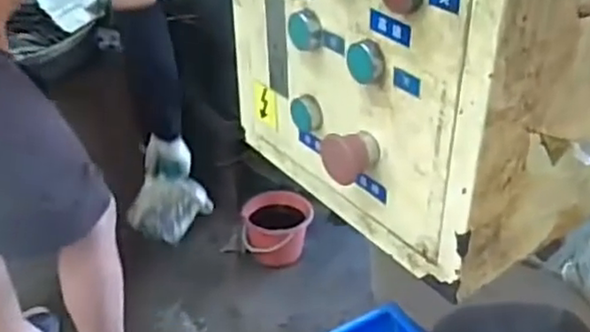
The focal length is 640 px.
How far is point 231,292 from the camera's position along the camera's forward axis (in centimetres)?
201.5

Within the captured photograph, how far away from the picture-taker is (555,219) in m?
0.49

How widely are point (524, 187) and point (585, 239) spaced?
161mm

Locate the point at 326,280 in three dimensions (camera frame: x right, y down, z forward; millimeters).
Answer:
(105, 343, 1933)

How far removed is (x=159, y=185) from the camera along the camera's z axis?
171.6 cm

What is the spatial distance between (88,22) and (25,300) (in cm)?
81.7

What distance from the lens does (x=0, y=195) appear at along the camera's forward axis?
132.4 cm

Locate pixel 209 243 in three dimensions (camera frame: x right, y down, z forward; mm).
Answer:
(-255, 246, 2080)

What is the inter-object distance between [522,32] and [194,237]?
1830mm

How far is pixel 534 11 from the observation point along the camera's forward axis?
1.154ft

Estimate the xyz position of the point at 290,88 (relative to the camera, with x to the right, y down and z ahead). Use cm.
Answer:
(0.0, -6.4, 54.7)

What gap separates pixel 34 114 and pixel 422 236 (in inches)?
39.32

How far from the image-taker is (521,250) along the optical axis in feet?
1.58

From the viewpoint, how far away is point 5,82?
4.029 feet

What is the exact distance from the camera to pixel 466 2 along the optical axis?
0.35 metres

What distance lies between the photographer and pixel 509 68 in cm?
36.2
